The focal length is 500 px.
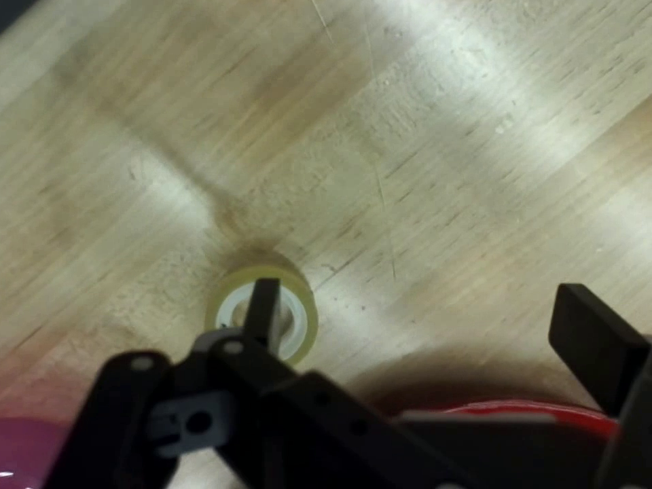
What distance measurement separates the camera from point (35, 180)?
185mm

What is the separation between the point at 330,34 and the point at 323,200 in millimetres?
62

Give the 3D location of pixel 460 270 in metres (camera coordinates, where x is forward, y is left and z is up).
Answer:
(0.214, -0.058, -0.011)

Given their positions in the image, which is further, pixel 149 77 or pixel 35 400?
pixel 35 400

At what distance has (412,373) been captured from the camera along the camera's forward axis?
8.83 inches

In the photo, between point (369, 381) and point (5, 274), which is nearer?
point (5, 274)

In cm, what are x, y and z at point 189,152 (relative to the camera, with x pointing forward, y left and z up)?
(18.9, 5.2, 3.5)

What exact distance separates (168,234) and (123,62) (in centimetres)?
6.5

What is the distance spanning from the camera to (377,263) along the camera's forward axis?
0.687 ft

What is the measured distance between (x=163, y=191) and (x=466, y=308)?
5.36 inches

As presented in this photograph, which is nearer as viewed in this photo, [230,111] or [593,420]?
[230,111]

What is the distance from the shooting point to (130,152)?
187 millimetres

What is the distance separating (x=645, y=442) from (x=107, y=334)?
186 mm

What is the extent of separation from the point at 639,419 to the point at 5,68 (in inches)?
8.26

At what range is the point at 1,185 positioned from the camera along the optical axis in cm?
18.4

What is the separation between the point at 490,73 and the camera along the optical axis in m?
0.20

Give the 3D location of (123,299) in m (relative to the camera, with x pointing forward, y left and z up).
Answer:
(0.200, 0.081, -0.022)

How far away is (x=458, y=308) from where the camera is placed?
0.718 feet

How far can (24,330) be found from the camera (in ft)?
0.65

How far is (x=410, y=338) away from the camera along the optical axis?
220 millimetres

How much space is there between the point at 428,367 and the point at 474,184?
0.08 meters
